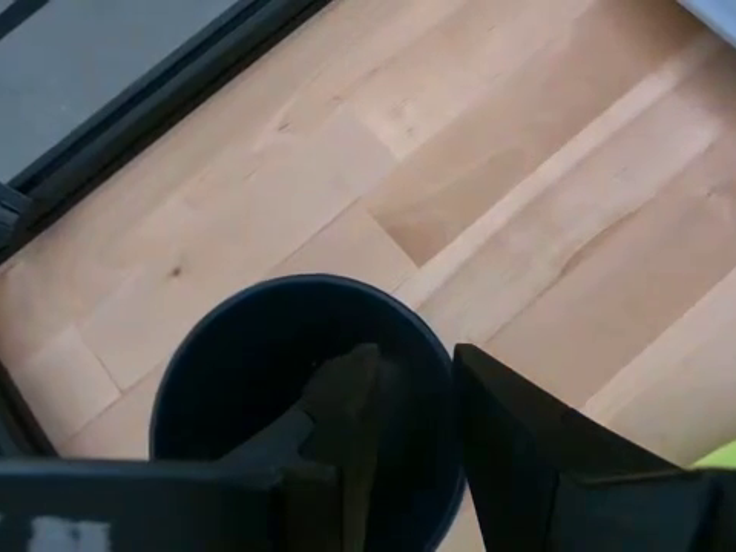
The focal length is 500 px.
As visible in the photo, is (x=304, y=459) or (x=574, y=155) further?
(x=574, y=155)

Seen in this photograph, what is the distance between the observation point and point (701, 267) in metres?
0.224

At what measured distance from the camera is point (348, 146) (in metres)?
0.254

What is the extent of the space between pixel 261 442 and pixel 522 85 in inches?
9.46

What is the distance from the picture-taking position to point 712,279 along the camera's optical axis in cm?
22.2

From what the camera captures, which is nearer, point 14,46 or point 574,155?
point 574,155

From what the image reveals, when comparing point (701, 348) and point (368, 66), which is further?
point (368, 66)

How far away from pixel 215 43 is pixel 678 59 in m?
0.235

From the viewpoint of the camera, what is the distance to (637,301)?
8.80 inches

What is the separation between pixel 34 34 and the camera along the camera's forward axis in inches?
41.36

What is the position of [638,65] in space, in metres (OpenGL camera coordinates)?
(0.136, 0.106, -0.248)

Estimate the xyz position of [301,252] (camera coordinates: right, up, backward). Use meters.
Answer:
(-0.033, 0.012, -0.245)

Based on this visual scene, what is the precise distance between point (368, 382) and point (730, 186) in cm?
23.1

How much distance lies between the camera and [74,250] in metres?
0.256

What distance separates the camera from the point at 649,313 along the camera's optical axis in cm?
22.2

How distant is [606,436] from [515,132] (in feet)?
0.685

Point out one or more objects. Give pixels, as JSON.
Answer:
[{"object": "cup", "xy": [249, 359]}]

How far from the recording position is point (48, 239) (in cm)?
25.9
